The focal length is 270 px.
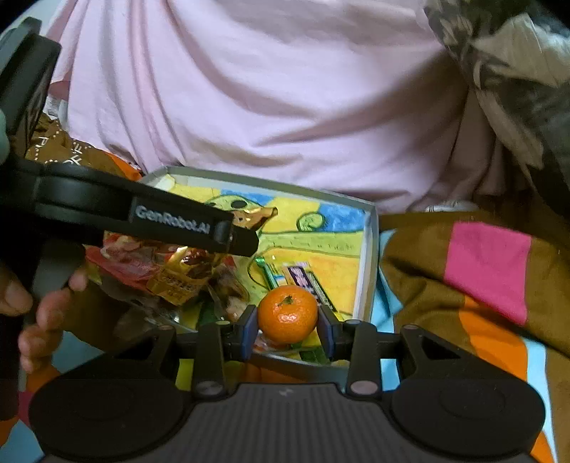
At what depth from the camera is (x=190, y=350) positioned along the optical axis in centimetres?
8.5

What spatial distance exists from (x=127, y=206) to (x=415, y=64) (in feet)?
1.403

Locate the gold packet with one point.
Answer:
(177, 281)

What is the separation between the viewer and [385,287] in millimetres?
224

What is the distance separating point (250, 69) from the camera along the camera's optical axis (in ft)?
1.104

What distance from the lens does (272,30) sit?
317 mm

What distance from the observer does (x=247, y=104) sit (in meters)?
0.356

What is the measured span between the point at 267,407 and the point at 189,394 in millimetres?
20

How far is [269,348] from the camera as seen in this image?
0.550 feet

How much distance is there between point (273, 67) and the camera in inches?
13.21

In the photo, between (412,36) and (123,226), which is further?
(412,36)

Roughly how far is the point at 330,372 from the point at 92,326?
226mm

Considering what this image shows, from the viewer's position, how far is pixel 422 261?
21.0 centimetres

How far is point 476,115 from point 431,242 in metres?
0.294

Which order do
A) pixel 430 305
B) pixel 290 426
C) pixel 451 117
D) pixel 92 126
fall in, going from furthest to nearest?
pixel 92 126
pixel 451 117
pixel 430 305
pixel 290 426

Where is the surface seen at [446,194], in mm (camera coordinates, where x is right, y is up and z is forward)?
(242, 82, 344)

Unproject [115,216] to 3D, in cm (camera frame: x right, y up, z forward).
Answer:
(-5.7, 1.1, 7.4)

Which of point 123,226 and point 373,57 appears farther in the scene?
point 373,57
